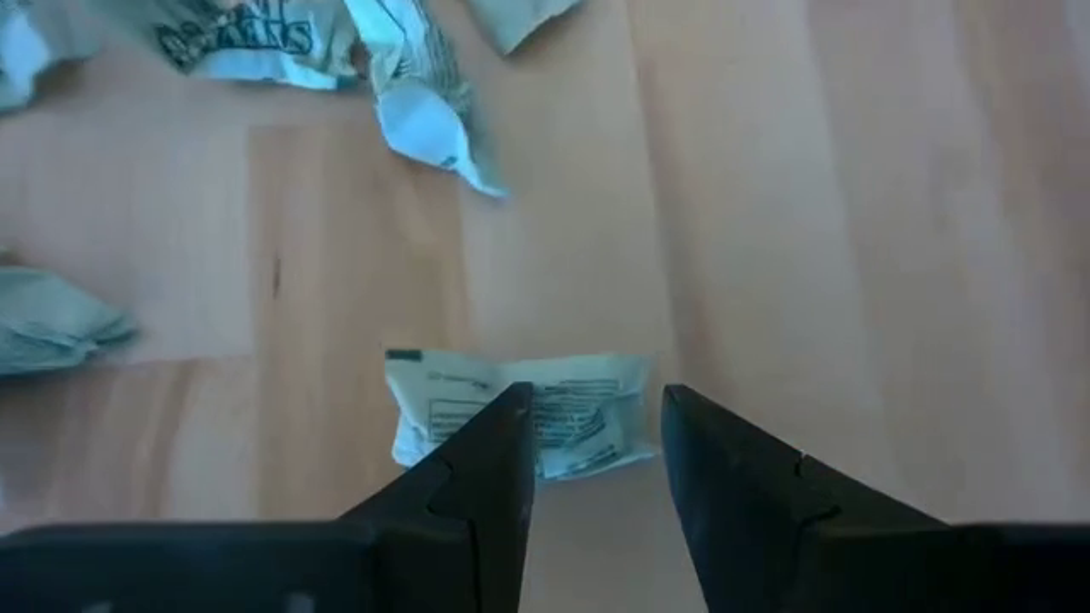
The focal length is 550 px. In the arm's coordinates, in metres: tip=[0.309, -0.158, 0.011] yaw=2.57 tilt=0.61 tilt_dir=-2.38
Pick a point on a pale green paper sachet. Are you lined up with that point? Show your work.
Pale green paper sachet: at (43, 33)
Spot straight below the gripper: (598, 408)
Error right in the picture ~ -0.109 m
Error up in the picture ~ 0.069 m
Picture right, in the arm's axes = (cos(yaw), sin(yaw)) = (cos(2.57), sin(2.57)) = (-0.841, 0.541)
Picture up, in the arm's axes = (-sin(yaw), cos(yaw)) = (-0.541, -0.841)
Move = error right * picture right + error up * picture up = -0.109 * (-0.841, 0.541) + 0.069 * (-0.541, -0.841) = (0.054, -0.117) m
Goal = tip + move = (0.309, -0.158) + (0.054, -0.117) = (0.363, -0.275) m
Length of the move = sqrt(0.054**2 + (-0.117)**2) = 0.129 m
Lined up (within 0.02 m)? 0.129 >= 0.02, so no
